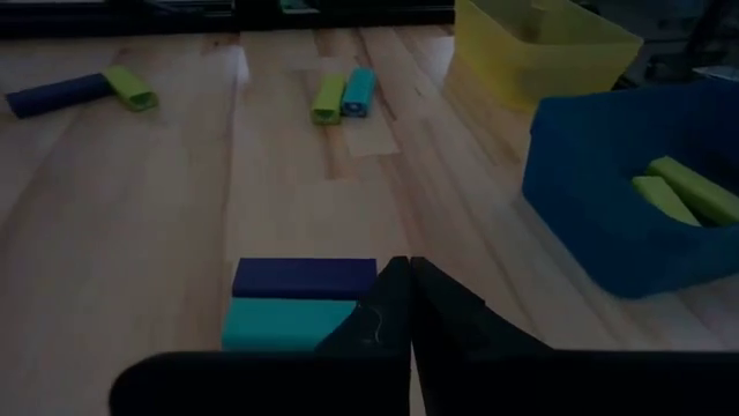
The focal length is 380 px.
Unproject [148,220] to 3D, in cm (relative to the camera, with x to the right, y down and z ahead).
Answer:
(-14.7, 0.7, 24.5)

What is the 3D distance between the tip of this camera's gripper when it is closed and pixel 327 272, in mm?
103

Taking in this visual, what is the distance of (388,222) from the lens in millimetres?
252

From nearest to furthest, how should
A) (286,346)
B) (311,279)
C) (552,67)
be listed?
(286,346), (311,279), (552,67)

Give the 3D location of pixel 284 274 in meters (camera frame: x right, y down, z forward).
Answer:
(-0.047, 0.035, 0.202)

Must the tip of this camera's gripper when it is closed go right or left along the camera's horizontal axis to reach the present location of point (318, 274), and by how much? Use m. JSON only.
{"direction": "left", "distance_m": 0.040}

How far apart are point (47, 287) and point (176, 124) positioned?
0.172 m

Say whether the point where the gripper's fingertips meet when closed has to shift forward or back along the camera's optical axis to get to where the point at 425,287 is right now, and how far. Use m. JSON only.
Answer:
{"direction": "back", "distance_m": 0.026}

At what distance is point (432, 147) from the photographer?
0.318m

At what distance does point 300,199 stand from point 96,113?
22.7 centimetres

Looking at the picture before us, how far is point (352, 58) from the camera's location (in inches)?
17.73

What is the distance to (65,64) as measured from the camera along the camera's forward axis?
0.410 m

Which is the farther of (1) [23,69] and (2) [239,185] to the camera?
(1) [23,69]

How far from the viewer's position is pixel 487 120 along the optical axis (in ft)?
1.162

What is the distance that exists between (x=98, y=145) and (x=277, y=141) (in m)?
0.144

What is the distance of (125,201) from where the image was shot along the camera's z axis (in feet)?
0.842

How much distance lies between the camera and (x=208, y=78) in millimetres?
399

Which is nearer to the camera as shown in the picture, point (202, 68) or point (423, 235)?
point (423, 235)

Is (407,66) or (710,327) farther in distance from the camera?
(407,66)

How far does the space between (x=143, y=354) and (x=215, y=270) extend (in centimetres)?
5.5

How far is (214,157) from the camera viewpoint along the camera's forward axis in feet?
0.974

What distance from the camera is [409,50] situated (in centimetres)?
47.6

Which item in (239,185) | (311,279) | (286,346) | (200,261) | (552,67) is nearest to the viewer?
(286,346)

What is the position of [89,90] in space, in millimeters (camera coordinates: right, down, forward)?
(-265, -112, 348)

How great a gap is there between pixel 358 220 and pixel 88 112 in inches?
11.04

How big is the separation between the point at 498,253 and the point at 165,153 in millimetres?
262

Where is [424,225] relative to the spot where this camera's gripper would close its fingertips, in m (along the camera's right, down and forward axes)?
(0.024, -0.008, 0.142)
